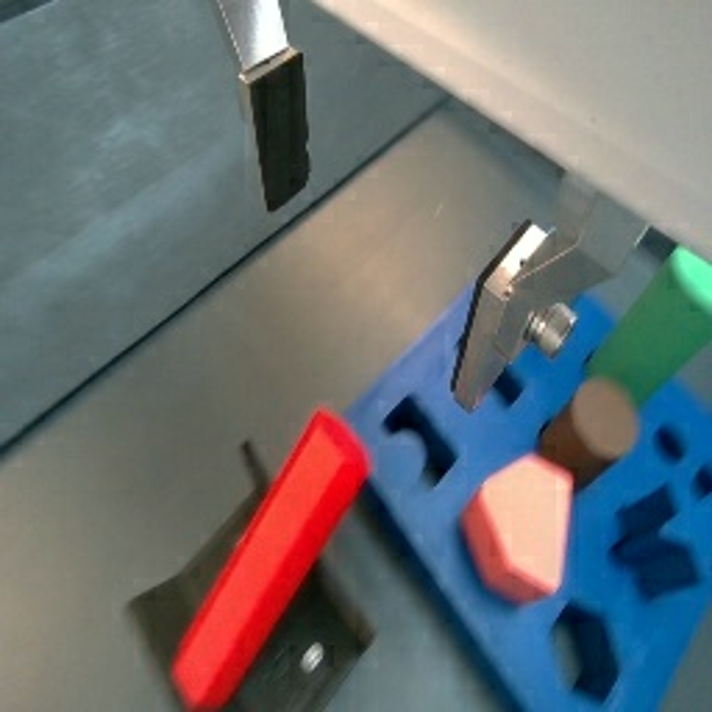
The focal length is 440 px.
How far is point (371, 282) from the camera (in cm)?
42.6
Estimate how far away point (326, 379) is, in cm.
38.3
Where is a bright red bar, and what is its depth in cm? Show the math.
Pixel: (326, 468)
Endpoints: (238, 548), (298, 583)
Apparent size = sqrt((298 - 238)^2 + (583 - 548)^2) = 69 px
Physical size: about 3.8 cm
Depth = focal length * physical size / apparent size = 440 * 3.8 / 69 = 24.2 cm
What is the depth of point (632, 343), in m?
0.293
